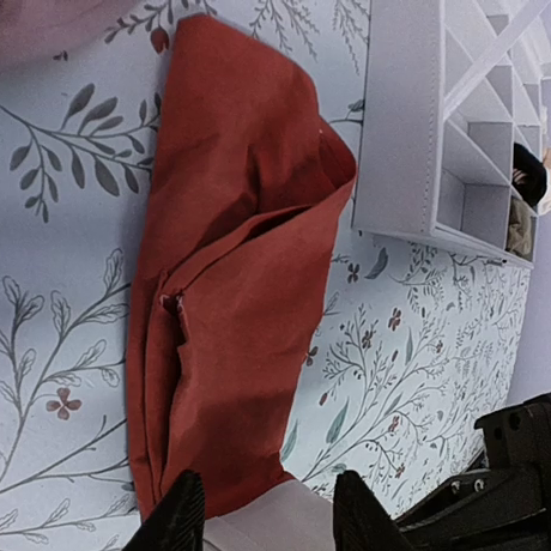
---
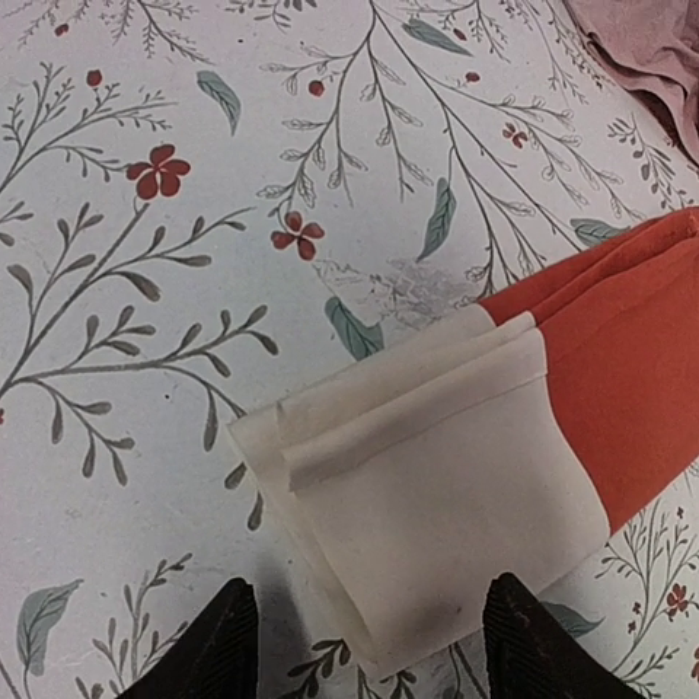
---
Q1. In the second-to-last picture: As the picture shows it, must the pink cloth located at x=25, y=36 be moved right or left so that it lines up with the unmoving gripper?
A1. right

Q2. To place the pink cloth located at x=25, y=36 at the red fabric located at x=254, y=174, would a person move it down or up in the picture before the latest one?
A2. down

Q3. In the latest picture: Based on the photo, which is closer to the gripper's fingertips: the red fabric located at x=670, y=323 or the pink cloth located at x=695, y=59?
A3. the red fabric

